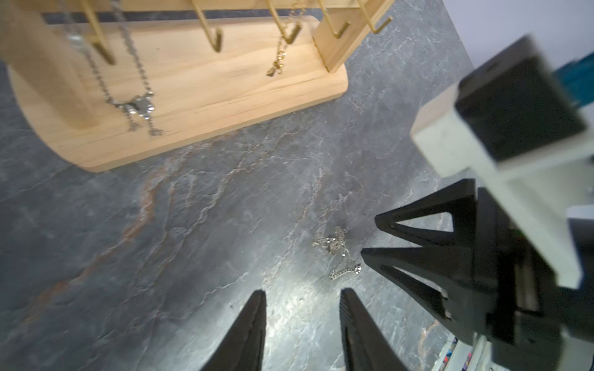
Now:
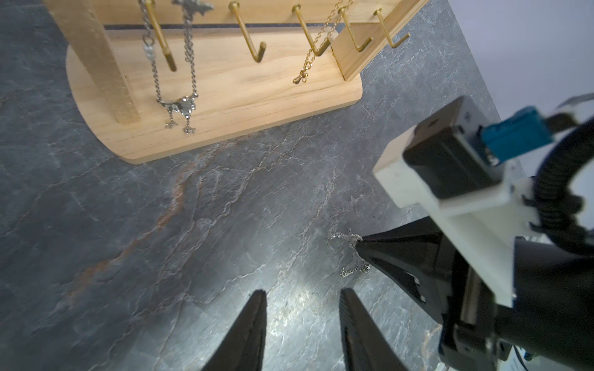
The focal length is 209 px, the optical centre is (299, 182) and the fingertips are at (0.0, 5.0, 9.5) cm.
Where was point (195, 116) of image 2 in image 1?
[162, 116]
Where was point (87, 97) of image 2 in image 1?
[31, 101]
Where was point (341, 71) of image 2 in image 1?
[324, 62]
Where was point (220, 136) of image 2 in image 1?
[192, 137]
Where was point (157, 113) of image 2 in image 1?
[118, 115]
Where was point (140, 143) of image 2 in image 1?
[99, 149]
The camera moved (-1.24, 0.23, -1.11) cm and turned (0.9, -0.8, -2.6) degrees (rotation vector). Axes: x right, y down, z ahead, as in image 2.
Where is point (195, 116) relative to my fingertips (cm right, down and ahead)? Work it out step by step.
Match in image 1: (162, 116)
Lens distortion: small
With the camera's turn undone = (162, 116) rotated by (-0.9, 0.8, 2.6) degrees = (170, 114)
Disparity in x = 170 - 195 = -25 px
Pixels from centre = 170 - 299 = -129 px
Depth = (focal length * move right - pixels from centre * move ahead) / disparity = (209 * (-1.24) - (-129) * (-1.11)) / (-25) = (-259.16 - 143.19) / (-25) = -402.35 / (-25) = 16.1 cm
Right of the camera ~ -8.1 cm
Down from the camera ~ -4.8 cm
From the fingertips = (right, down, depth) - fingertips = (-8.1, -4.8, 16.1) - (0.0, 5.0, 9.5) = (-8.1, -9.8, 6.6) cm
Is that point where the fingertips would close? no
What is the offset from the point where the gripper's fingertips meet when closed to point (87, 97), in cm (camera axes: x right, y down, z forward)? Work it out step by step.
Match in image 1: (31, 101)
Lens distortion: small
With the camera's turn undone = (31, 101) rotated by (-0.9, 0.8, 2.6) degrees = (44, 94)
Disparity in x = 44 - 87 = -43 px
Pixels from centre = 44 - 299 = -255 px
Depth = (focal length * move right - pixels from centre * move ahead) / disparity = (209 * (-1.24) - (-255) * (-1.11)) / (-43) = (-259.16 - 283.05) / (-43) = -542.21 / (-43) = 12.6 cm
Right of the camera ~ -12.8 cm
Down from the camera ~ -4.8 cm
From the fingertips = (right, down, depth) - fingertips = (-12.8, -4.8, 12.6) - (0.0, 5.0, 9.5) = (-12.8, -9.8, 3.1) cm
Is that point where the fingertips would close? no
